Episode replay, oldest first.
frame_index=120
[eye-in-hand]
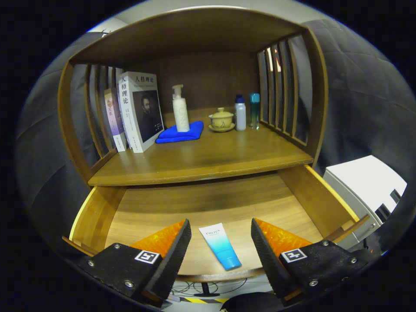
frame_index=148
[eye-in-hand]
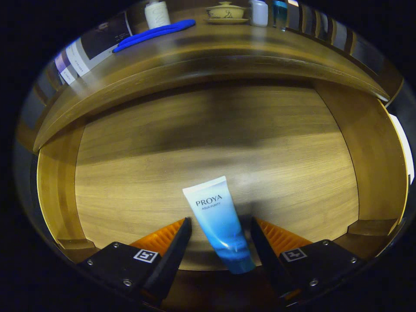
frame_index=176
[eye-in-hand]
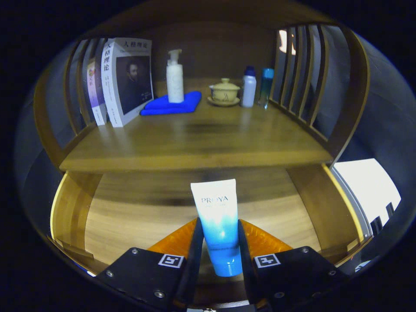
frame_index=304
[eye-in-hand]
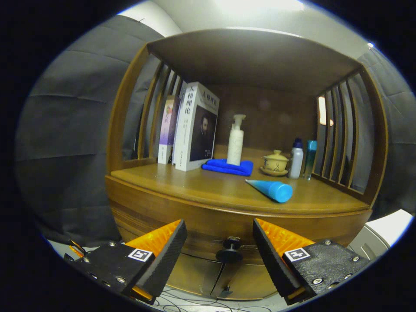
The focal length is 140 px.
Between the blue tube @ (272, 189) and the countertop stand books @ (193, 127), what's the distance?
10.1 inches
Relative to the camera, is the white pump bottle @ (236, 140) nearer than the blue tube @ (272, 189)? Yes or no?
No
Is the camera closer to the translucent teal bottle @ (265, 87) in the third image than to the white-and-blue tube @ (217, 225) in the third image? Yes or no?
No
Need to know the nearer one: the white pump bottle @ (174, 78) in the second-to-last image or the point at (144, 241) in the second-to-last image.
The point at (144, 241) in the second-to-last image
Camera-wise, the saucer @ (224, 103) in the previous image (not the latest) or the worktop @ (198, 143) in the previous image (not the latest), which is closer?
The worktop
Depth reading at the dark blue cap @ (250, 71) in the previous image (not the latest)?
11.3 inches
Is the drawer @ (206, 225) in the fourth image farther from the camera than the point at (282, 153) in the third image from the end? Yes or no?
Yes
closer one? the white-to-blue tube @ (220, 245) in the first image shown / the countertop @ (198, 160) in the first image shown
The white-to-blue tube
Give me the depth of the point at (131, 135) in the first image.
14.0 inches
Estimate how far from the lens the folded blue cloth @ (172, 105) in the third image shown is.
12.5 inches
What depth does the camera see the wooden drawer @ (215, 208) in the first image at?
12.1 inches
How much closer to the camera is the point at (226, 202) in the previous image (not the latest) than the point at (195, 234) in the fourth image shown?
2.3 inches
